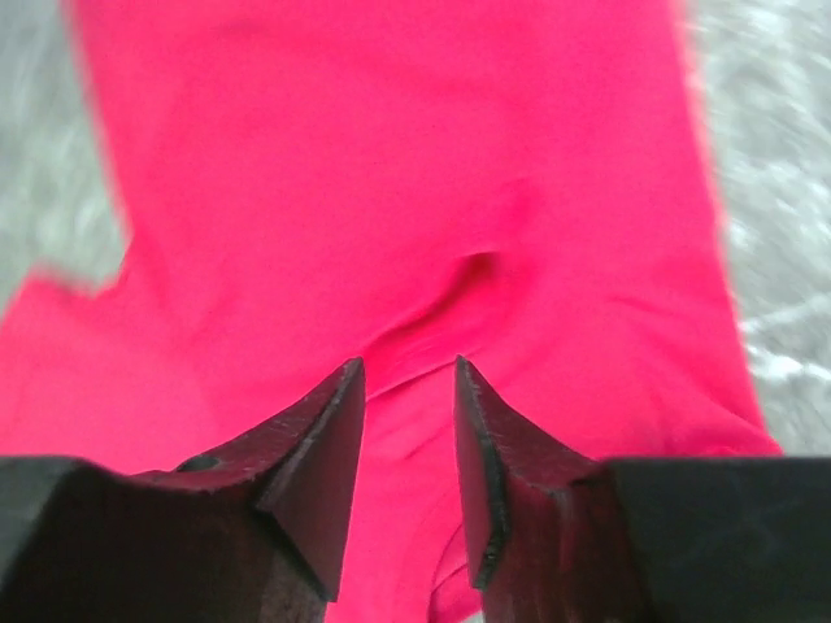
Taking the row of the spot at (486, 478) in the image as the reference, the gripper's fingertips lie above it.
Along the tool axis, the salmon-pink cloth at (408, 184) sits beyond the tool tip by 6.1in.
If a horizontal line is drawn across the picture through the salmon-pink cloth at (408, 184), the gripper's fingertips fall below it.
